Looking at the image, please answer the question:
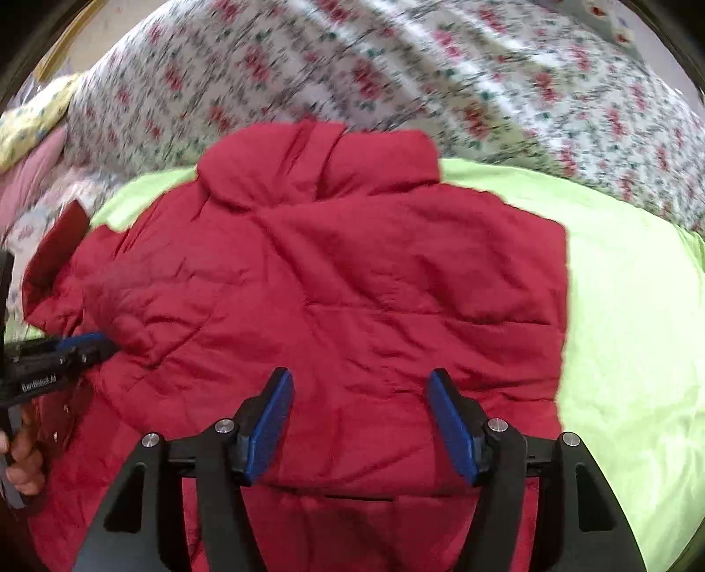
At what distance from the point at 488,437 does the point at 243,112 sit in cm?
42.6

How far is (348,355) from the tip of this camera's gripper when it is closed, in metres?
0.012

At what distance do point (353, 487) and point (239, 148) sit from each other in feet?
1.019

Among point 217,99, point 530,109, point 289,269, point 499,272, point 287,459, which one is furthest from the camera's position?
point 217,99

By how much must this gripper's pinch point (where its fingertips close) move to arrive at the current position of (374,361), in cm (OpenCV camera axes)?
(0.7, -0.7, 0.3)

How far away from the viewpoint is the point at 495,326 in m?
0.118

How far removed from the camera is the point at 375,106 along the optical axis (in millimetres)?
273

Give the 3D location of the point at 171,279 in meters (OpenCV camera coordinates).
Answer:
(-0.125, -0.015, 0.151)

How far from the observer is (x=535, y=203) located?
0.251 m

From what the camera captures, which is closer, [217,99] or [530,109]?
[530,109]

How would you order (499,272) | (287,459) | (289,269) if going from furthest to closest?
(289,269) > (499,272) > (287,459)

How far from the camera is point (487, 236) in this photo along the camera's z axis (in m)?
0.128

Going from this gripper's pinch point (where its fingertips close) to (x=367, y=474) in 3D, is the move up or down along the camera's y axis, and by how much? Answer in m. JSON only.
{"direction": "down", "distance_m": 0.033}

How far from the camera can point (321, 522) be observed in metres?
0.091

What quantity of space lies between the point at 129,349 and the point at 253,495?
0.121 metres

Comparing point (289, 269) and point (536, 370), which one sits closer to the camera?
point (536, 370)

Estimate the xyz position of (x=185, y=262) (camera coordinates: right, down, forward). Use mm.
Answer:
(-117, -27, 158)

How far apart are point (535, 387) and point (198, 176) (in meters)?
0.357

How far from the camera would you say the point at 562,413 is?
128mm

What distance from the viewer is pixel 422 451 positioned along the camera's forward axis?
0.098 metres

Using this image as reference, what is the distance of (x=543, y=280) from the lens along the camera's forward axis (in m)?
0.119

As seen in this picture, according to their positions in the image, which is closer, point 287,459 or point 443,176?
point 287,459

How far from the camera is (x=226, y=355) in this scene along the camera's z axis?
129mm

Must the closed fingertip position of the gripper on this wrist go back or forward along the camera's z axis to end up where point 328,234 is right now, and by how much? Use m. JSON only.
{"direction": "forward", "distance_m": 0.029}

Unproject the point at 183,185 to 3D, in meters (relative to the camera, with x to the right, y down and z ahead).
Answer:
(-0.216, -0.143, 0.265)

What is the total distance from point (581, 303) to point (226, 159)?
37.4 centimetres

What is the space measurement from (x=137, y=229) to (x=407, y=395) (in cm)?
33.3
